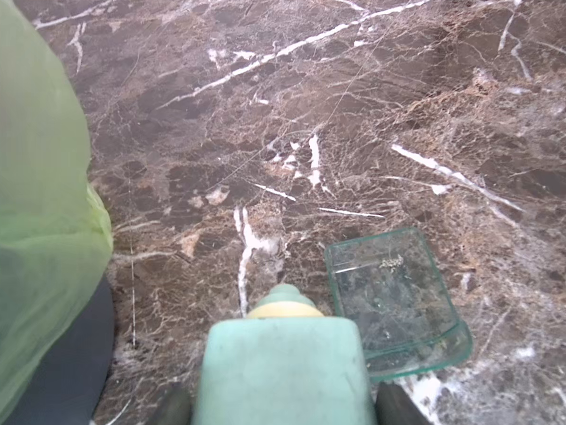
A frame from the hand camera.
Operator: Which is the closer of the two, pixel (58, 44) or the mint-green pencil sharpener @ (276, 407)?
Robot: the mint-green pencil sharpener @ (276, 407)
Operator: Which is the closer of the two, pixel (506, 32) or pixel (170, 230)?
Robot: pixel (170, 230)
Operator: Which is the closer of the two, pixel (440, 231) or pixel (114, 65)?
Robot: pixel (440, 231)
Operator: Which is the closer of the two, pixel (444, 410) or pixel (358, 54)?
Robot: pixel (444, 410)
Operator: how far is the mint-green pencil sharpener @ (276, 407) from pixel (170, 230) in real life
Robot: approx. 158 millimetres
